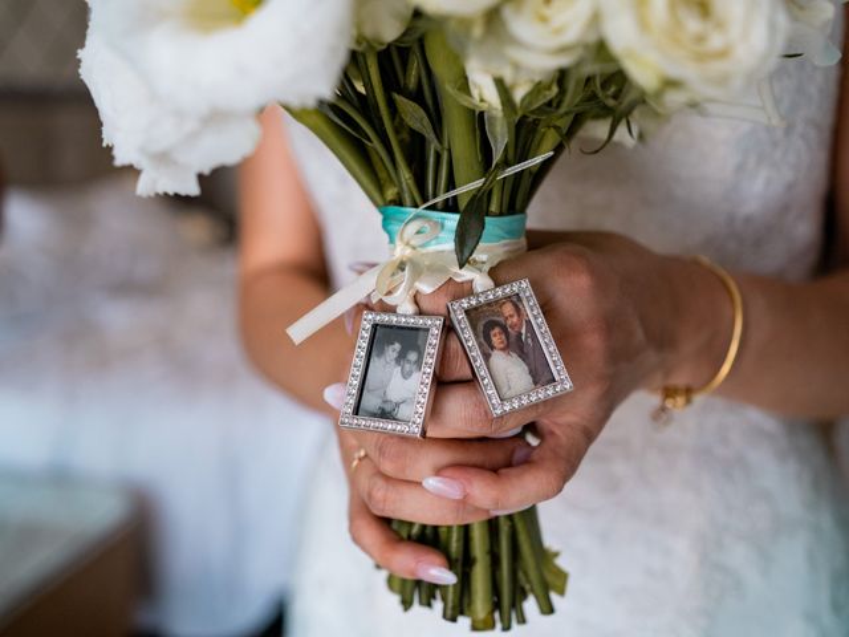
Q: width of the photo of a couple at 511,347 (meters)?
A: Just about 0.015 m.
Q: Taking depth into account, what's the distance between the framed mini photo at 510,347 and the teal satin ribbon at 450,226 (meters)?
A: Approximately 0.039 m.
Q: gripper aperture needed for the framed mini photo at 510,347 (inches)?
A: Something like 0.9 in.
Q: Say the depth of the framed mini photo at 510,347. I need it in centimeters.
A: Close to 37.5 cm.
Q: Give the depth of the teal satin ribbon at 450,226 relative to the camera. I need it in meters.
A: 0.385 m, roughly.
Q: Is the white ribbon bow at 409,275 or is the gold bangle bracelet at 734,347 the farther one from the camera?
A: The gold bangle bracelet, it's more distant.
